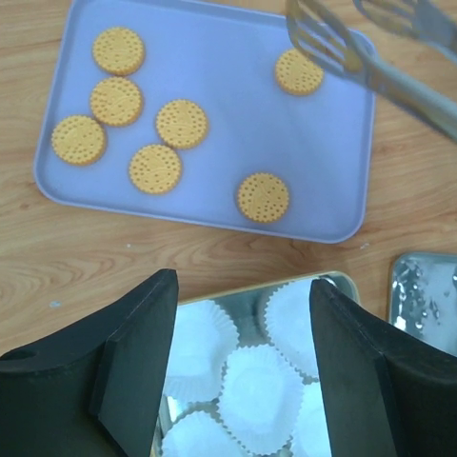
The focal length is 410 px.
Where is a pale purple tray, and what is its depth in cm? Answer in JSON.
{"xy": [286, 135], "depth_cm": 40.3}
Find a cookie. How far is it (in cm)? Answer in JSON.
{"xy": [78, 133], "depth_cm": 37.9}
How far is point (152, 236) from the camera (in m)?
0.382
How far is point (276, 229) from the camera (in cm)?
38.8
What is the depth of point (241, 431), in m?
0.339
